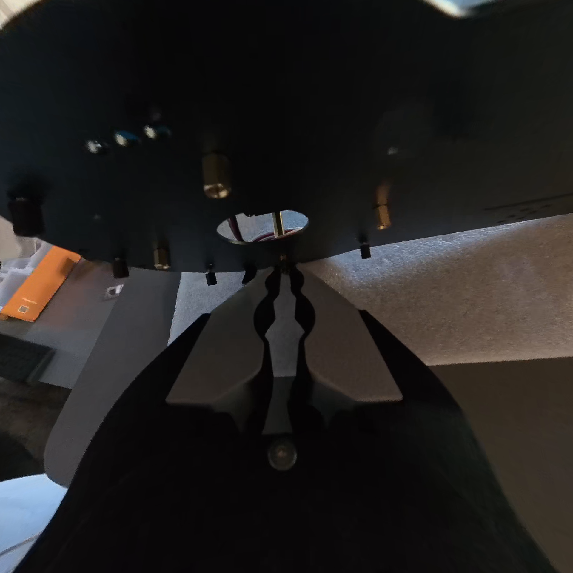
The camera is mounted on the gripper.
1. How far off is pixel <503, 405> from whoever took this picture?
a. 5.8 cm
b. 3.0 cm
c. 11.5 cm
c
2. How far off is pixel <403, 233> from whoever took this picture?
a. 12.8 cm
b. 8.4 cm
a
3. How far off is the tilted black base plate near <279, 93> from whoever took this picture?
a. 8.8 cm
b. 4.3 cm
b
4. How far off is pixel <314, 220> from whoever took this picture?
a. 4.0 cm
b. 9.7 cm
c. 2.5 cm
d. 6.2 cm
b
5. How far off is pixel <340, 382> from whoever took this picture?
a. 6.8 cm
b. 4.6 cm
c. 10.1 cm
a
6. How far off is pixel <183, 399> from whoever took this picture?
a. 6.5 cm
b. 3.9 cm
a
